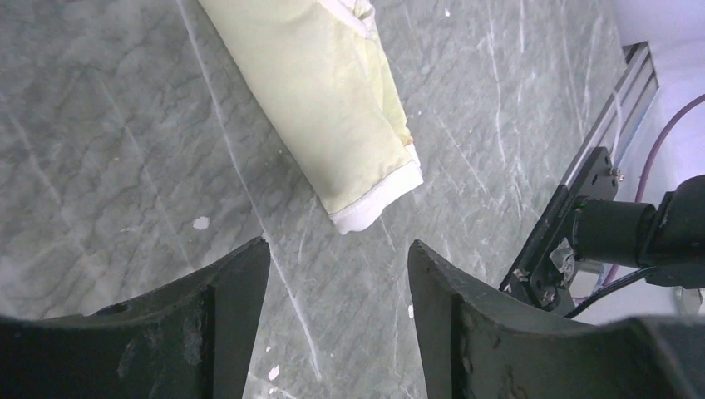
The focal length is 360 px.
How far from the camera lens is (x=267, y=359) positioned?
199mm

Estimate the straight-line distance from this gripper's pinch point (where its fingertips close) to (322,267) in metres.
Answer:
0.071

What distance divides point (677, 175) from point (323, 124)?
0.653 meters

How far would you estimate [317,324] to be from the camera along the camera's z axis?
216 mm

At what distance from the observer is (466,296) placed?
85 mm

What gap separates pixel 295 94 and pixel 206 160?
54mm

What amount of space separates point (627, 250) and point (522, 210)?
97 millimetres

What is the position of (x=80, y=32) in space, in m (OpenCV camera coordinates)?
(-0.110, -0.069, 0.144)

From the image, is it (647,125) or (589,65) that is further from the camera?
(647,125)

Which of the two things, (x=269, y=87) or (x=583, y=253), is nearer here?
(x=269, y=87)

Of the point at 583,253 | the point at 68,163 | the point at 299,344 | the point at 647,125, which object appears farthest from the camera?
the point at 647,125

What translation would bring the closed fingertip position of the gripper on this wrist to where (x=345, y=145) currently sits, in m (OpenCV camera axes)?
(0.003, -0.048, 0.047)

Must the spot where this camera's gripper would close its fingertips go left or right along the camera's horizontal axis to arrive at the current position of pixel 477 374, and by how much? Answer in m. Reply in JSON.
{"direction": "right", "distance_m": 0.030}

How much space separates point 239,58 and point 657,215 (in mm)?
365

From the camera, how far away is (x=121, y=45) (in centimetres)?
15.2

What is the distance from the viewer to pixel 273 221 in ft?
0.643

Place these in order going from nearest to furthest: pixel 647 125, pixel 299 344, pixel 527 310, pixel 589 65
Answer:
1. pixel 527 310
2. pixel 299 344
3. pixel 589 65
4. pixel 647 125

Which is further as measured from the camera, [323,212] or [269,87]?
[323,212]

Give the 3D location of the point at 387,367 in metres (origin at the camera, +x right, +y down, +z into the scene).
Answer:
(0.025, 0.116, 0.250)

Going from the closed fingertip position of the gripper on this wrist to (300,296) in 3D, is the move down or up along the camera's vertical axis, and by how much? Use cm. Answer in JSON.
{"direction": "down", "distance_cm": 3.7}

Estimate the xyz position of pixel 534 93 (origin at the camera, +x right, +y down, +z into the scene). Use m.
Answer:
(0.170, -0.101, 0.331)

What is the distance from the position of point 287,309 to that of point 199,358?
125mm

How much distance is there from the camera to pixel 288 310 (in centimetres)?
20.5

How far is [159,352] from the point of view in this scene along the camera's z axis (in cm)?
6.5

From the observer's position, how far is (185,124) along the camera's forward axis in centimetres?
16.8

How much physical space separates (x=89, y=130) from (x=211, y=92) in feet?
0.177

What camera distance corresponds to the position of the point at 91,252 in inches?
5.95
